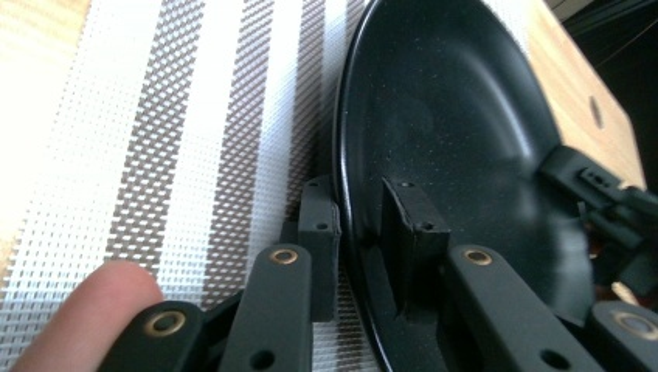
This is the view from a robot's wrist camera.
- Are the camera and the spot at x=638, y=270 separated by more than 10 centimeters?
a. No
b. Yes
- b
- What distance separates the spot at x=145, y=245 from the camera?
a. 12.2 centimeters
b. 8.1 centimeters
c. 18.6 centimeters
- b
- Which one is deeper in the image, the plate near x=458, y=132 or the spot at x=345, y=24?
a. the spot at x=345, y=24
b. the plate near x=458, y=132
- b
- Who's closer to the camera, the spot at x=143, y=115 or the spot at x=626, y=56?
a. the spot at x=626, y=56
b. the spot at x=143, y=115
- b
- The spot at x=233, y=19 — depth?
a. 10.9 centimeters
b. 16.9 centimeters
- a
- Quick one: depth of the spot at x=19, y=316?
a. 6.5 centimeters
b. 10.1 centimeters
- a
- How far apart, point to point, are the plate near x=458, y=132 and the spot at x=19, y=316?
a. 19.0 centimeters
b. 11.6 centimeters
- a
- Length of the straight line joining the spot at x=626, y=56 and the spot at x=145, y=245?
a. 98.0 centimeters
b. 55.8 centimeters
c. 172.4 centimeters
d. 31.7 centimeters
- c
